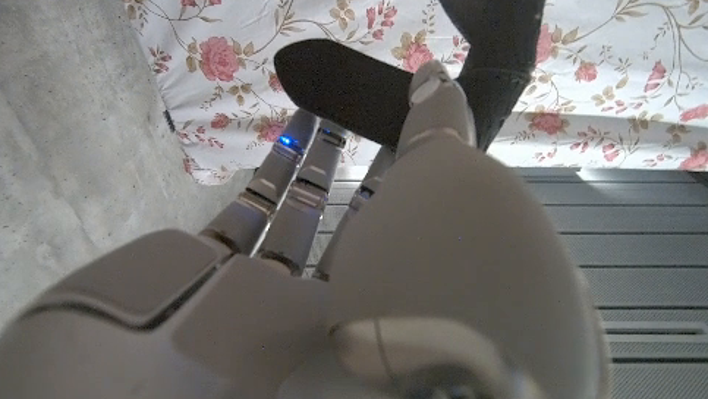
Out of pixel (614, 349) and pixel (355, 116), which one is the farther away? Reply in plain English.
Pixel (614, 349), I'd say.
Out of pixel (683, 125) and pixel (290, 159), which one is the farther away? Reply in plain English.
Pixel (683, 125), I'd say.
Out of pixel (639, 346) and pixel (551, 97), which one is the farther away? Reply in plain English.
Pixel (639, 346), I'd say.
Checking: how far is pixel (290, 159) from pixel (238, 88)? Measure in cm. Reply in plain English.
Just about 61 centimetres.
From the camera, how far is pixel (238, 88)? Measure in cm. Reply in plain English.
Roughly 68 centimetres.
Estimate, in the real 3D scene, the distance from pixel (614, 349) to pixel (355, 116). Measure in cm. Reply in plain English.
~155 centimetres
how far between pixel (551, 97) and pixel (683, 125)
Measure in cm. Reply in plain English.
Just about 31 centimetres.
